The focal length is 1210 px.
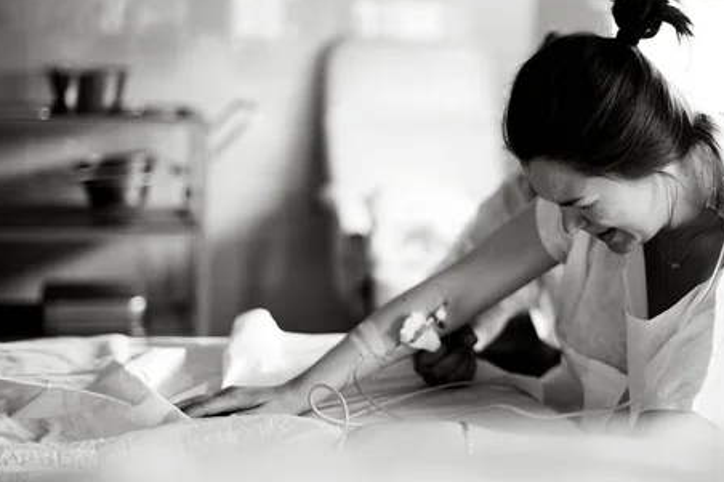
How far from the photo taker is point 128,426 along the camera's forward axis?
1498 millimetres

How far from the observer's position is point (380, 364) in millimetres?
1770

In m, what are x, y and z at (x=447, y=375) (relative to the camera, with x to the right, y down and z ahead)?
(0.13, 0.20, 1.78)

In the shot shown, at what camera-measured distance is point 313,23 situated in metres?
3.75

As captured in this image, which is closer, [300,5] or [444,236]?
[444,236]

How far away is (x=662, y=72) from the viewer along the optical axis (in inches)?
58.0

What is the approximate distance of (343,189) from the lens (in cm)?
346

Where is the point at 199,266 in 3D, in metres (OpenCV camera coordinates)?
(-0.45, 0.07, 3.34)

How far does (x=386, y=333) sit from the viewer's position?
1.77 m

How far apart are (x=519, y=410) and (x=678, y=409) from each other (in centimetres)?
25

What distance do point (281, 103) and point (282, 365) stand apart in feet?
6.64

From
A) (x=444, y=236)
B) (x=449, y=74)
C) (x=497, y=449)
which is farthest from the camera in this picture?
(x=449, y=74)

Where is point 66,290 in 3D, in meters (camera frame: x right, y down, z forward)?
(-0.80, 0.13, 3.31)

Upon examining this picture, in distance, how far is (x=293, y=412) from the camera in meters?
1.64

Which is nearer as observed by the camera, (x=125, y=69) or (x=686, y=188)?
(x=686, y=188)

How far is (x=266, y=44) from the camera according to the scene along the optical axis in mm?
3735

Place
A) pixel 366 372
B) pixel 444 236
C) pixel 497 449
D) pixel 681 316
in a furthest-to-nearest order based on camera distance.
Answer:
pixel 444 236 > pixel 366 372 > pixel 681 316 > pixel 497 449

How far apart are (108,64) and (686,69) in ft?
8.07

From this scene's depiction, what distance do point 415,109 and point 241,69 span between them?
0.56 metres

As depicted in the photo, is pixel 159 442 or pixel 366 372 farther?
pixel 366 372

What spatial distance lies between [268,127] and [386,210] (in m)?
0.77

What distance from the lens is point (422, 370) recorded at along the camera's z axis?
1795 mm
